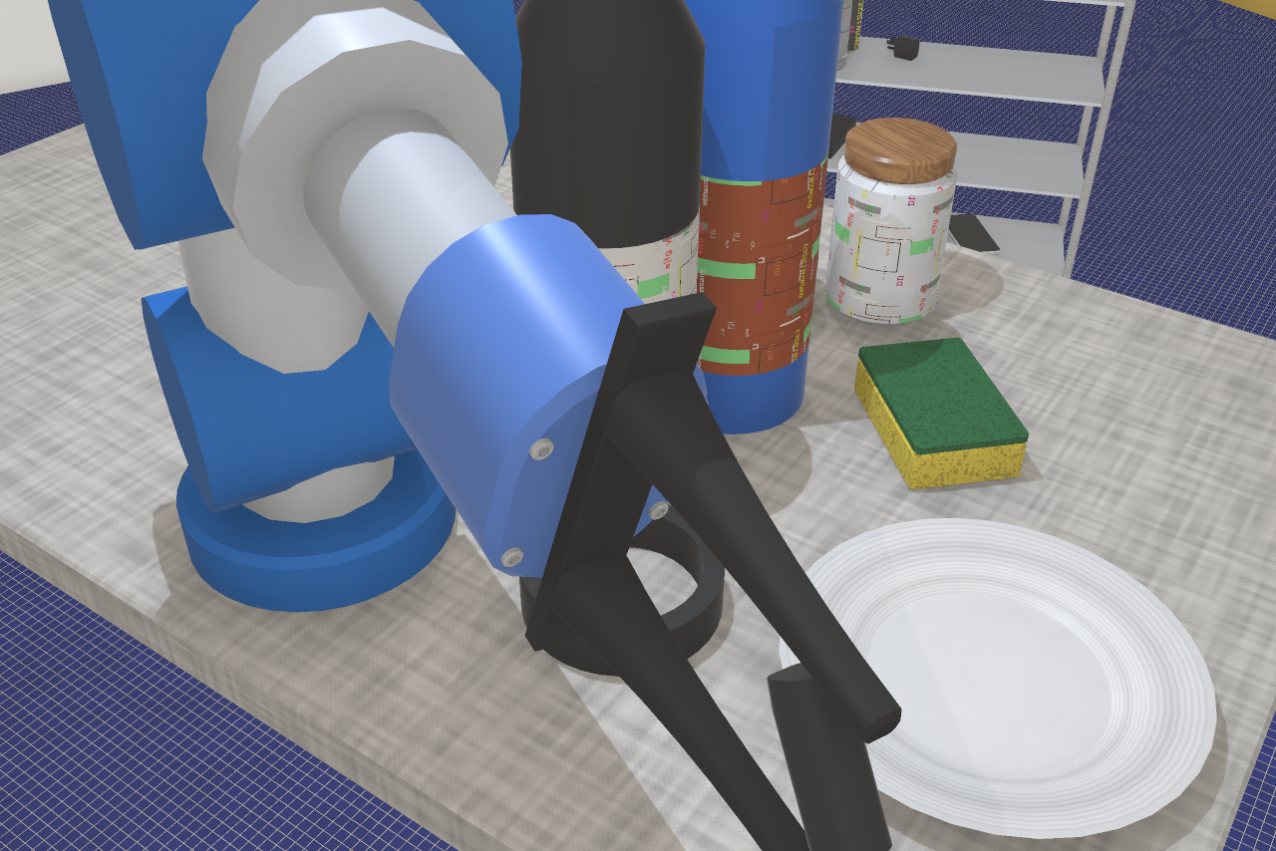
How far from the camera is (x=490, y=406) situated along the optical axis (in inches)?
10.25

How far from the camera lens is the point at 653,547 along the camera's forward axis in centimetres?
63.6

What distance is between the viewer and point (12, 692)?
1.632 m

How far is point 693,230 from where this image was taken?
1.948 ft

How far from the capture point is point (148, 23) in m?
0.315

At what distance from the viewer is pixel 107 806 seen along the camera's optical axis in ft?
4.896

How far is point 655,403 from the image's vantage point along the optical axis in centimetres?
24.6

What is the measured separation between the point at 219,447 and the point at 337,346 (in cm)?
6.5

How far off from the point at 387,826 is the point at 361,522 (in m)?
0.978

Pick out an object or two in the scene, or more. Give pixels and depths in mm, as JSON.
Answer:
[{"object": "sponge", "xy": [939, 414], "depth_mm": 681}]

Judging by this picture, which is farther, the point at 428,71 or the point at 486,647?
the point at 486,647

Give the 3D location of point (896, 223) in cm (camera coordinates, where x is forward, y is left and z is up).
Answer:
(75.7, -15.3, 12.0)

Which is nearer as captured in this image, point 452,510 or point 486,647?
point 486,647

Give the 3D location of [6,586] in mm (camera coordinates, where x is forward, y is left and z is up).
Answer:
(1786, 884, -225)

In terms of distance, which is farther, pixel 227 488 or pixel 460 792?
pixel 227 488

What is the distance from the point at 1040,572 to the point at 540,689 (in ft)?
0.802

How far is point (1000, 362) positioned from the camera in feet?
2.544

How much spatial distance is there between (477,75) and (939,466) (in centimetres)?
40.5
